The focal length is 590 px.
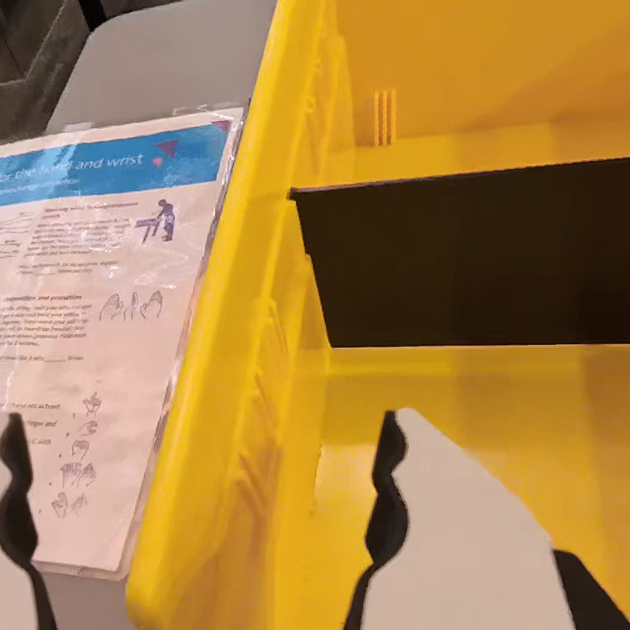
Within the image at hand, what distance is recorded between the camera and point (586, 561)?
0.182 m

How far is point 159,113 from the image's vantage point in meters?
0.392

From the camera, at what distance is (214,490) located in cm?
12.3

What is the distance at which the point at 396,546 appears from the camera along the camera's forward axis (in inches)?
3.44

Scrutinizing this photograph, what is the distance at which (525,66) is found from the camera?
1.014 feet

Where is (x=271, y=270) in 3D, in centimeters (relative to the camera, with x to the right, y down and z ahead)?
(-1.4, -1.1, 17.2)

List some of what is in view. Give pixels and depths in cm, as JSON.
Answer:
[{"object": "black divider", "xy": [600, 245], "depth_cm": 20.2}, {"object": "yellow bin", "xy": [228, 442], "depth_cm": 13.2}, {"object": "laminated sheet", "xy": [31, 305], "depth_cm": 29.3}]

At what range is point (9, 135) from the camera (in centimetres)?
266.2

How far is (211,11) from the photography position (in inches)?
18.44

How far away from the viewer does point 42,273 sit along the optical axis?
1.015ft
